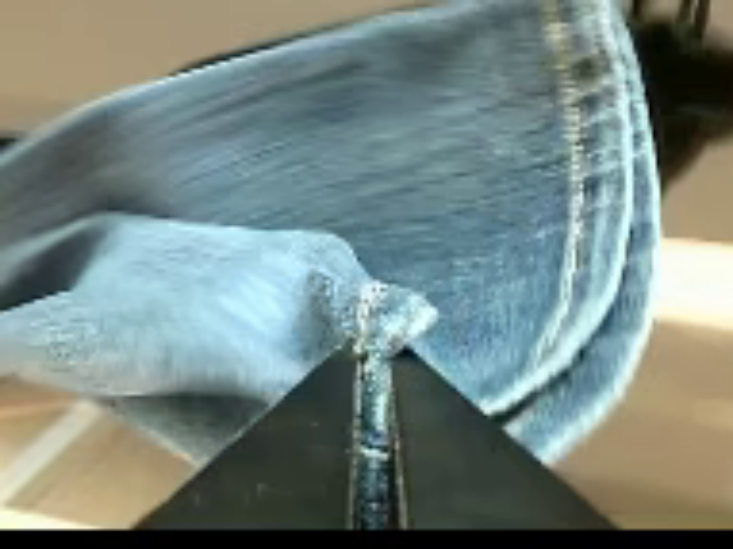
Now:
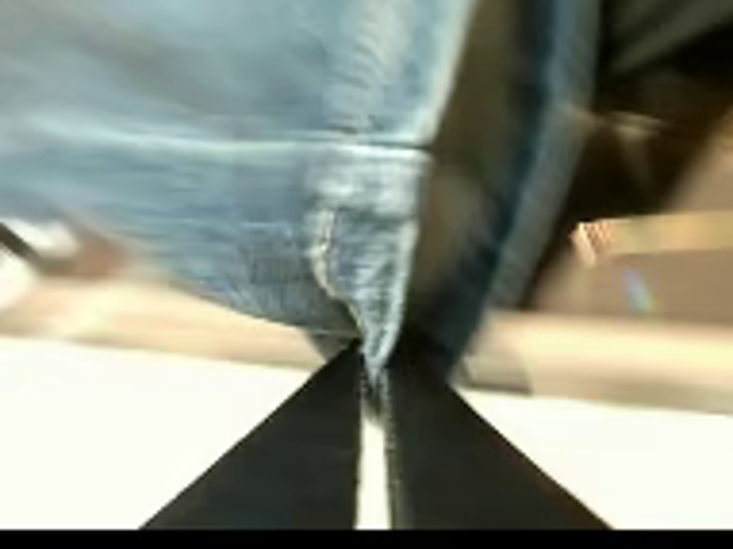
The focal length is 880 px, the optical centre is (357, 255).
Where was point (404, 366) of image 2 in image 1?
on the gripper
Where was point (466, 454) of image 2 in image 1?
on the gripper
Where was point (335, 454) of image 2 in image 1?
on the gripper
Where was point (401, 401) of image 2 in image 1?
on the gripper
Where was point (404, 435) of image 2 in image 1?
on the gripper
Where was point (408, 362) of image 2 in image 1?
on the gripper
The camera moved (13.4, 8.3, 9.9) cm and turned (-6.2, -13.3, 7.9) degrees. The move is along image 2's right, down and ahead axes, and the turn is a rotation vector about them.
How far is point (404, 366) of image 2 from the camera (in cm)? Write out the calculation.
Same point in image 1: it moves with the camera, so can't triangulate
Depth: about 15.0 cm
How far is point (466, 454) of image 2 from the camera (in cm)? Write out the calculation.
Same point in image 1: it moves with the camera, so can't triangulate
Depth: about 11.6 cm
